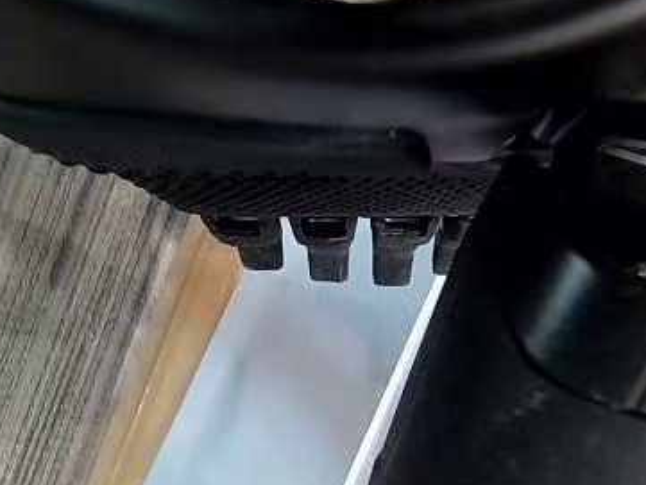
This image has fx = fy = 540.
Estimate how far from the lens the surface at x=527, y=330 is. Close to 5.8 cm.
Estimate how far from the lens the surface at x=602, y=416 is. Close to 5.6 cm.
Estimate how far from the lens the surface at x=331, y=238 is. Close to 17.8 cm.
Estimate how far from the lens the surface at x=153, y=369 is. Close to 57.6 cm.
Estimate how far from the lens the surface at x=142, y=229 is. Close to 60.6 cm.
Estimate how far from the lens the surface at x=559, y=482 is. Close to 6.0 cm.
